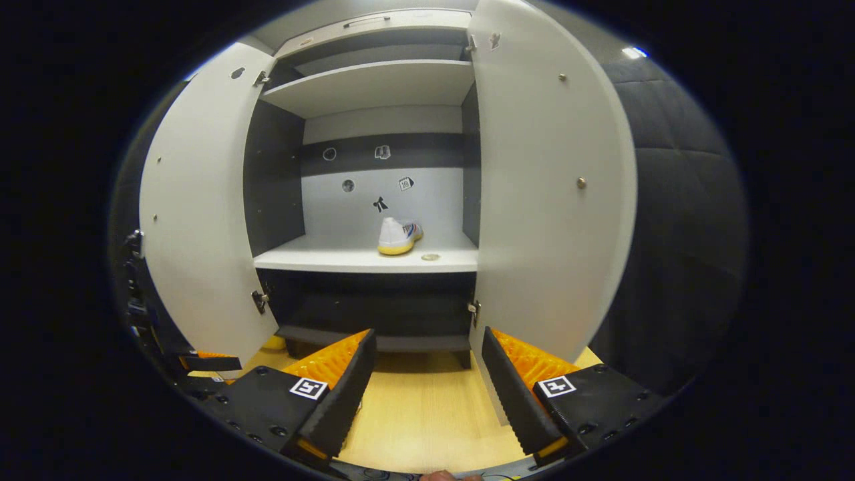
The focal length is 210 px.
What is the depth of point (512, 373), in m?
0.080
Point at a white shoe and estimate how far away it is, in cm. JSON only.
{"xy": [399, 234], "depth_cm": 38.1}
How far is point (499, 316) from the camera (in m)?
0.244
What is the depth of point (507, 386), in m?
0.078
